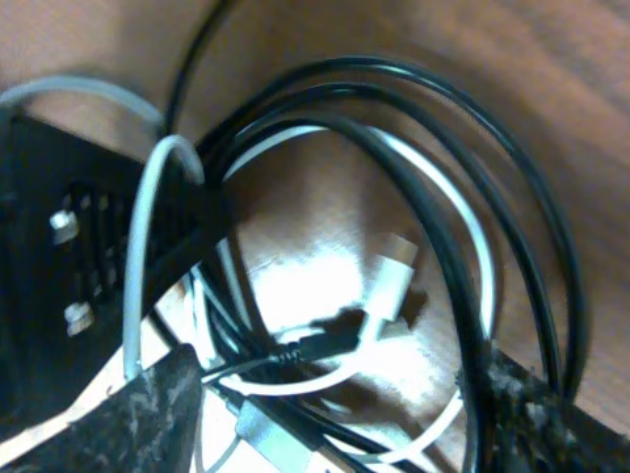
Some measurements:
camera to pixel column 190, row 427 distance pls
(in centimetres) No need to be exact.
It's 9 cm away.
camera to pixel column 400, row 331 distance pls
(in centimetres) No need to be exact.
It's 14 cm away.
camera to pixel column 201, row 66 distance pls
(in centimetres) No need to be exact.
It's 16 cm away.
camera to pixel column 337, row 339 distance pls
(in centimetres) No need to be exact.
It's 14 cm away.
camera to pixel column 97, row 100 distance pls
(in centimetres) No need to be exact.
It's 18 cm away.
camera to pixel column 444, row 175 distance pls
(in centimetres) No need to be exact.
It's 13 cm away.
